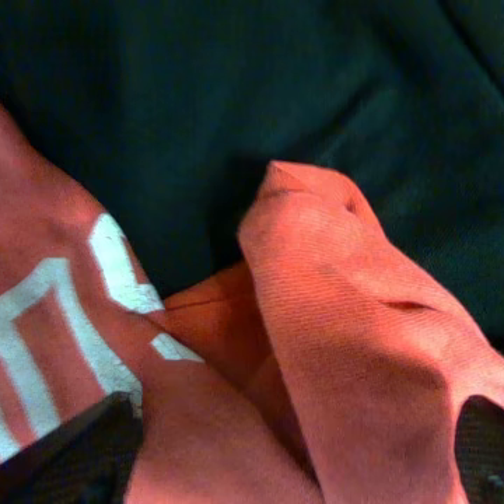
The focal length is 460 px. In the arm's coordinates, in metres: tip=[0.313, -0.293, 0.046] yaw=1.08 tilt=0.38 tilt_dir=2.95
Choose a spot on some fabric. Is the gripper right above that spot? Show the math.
Fabric: at (301, 373)
Spot straight below the gripper: (301, 394)
Offset right in the picture ≈ 0.000 m
Offset up in the picture ≈ 0.004 m
Picture right, in the arm's axes = (cos(yaw), sin(yaw)) = (cos(1.08), sin(1.08)) = (0.471, 0.882)
Picture up, in the arm's axes = (-sin(yaw), cos(yaw)) = (-0.882, 0.471)
Move = offset right × picture right + offset up × picture up = 0.000 × (0.471, 0.882) + 0.004 × (-0.882, 0.471) = (-0.004, 0.002) m
Goal = tip + move = (0.313, -0.293) + (-0.004, 0.002) = (0.309, -0.291) m
Distance to move = √((-0.004)² + 0.002²) = 0.004 m
Lined up (within 0.02 m)? 0.004 < 0.02, so yes
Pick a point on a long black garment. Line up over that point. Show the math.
Long black garment: at (161, 93)
Spot straight below the gripper: (301, 394)
Offset right in the picture ≈ -0.043 m
Offset up in the picture ≈ 0.077 m
Picture right, in the arm's axes = (cos(yaw), sin(yaw)) = (cos(1.08), sin(1.08)) = (0.471, 0.882)
Picture up, in the arm's axes = (-sin(yaw), cos(yaw)) = (-0.882, 0.471)
Move = offset right × picture right + offset up × picture up = -0.043 × (0.471, 0.882) + 0.077 × (-0.882, 0.471) = (-0.088, -0.002) m
Goal = tip + move = (0.313, -0.293) + (-0.088, -0.002) = (0.225, -0.295) m
Distance to move = √((-0.088)² + (-0.002)²) = 0.088 m
Lined up already (within 0.02 m)? 0.088 ≥ 0.02, so no
